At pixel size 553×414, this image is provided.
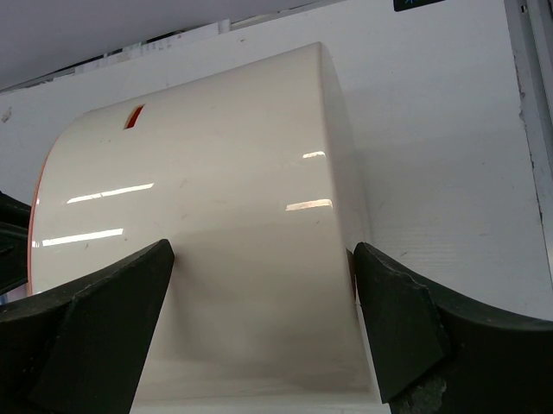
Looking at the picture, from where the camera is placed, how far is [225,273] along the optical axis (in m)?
0.146

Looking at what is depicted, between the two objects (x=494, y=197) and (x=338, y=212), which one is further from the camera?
(x=494, y=197)

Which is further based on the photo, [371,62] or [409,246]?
[371,62]

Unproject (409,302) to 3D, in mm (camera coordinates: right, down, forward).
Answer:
(35, 24, 90)

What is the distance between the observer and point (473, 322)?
0.212 ft

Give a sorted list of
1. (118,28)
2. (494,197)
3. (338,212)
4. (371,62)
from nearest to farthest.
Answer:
(338,212) < (494,197) < (371,62) < (118,28)

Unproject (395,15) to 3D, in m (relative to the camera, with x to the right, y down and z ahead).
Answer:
(0.146, -0.243, 0.411)

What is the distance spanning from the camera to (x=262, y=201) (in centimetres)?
14.3

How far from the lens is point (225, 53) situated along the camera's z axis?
1.621 feet

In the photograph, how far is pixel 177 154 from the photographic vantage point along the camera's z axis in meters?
0.164

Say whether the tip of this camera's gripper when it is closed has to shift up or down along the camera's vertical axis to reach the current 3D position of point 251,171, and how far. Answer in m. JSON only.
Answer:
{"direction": "up", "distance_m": 0.034}

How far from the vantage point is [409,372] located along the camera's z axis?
89mm

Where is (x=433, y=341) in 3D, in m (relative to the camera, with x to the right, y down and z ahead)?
(0.035, 0.029, 0.076)

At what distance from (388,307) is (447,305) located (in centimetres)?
2.8

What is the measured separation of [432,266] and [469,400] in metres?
0.299

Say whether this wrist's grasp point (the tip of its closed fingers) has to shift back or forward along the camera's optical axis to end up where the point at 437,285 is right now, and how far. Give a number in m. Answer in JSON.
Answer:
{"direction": "back", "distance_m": 0.053}

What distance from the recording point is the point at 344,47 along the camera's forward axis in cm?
42.6

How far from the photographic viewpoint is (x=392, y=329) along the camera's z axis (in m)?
0.103

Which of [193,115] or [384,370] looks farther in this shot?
[193,115]

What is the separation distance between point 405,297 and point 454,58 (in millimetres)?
382

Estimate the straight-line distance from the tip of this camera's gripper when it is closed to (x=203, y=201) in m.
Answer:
0.034

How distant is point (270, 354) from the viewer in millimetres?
148

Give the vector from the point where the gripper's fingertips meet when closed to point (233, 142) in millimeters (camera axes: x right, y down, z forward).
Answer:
(-13, -49, 6)

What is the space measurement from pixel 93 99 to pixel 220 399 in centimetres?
57.5

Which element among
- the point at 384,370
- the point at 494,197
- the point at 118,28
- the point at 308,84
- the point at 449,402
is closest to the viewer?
the point at 449,402

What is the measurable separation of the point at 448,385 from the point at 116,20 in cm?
64.3

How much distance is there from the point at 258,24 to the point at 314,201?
1.438ft
